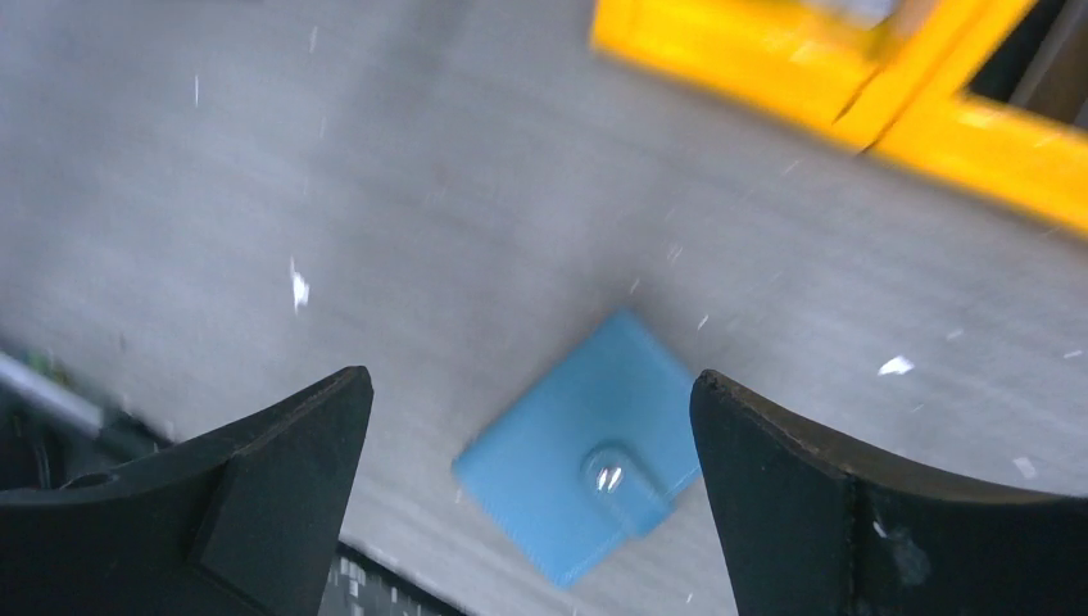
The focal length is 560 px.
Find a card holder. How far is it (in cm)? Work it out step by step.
Pixel: (584, 449)
Edge pixels: (508, 534), (687, 370)
Size in the image = √((687 − 508)² + (534 − 370)²) = 243 px
Physical size ≈ 10.4 cm
Distance = focal length × physical size ÷ size in the image = 560 × 10.4 ÷ 243 = 24.0 cm
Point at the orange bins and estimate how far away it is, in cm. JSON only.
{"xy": [821, 77], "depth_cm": 20.3}
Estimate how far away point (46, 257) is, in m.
0.301
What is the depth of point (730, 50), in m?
0.209
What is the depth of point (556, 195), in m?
0.259
